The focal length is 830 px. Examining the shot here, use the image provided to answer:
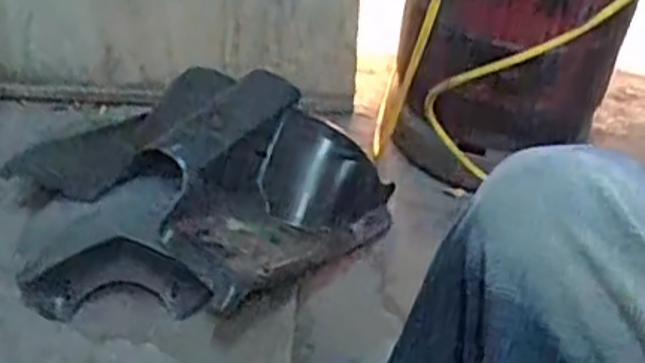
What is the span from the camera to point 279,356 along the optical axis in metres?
0.93

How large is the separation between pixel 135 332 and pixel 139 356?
1.46 inches

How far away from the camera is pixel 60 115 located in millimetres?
1278

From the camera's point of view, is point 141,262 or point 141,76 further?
point 141,76

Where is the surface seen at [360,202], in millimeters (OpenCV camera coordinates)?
(50, 28, 1091)

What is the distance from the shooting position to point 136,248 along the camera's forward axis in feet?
3.15

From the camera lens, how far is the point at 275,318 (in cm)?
95.0

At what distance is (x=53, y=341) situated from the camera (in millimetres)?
958

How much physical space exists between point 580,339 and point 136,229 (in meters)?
0.67

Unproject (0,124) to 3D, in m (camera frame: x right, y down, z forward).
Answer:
(-0.501, -0.088, 1.306)

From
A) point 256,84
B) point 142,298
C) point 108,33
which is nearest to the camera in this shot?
point 142,298

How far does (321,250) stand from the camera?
1.03 metres

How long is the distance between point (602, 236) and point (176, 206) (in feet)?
2.18

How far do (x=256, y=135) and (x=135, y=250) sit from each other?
8.37 inches

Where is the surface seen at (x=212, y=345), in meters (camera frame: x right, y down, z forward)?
(-0.122, 0.183, 0.924)

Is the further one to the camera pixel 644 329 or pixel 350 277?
pixel 350 277

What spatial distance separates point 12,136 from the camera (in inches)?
51.52

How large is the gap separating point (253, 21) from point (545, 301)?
0.92 m

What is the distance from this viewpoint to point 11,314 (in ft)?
3.17

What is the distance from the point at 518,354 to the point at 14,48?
3.530 ft

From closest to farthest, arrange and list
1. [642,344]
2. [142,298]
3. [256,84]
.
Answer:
[642,344] < [142,298] < [256,84]

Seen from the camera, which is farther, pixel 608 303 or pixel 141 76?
pixel 141 76

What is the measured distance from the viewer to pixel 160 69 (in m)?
1.29
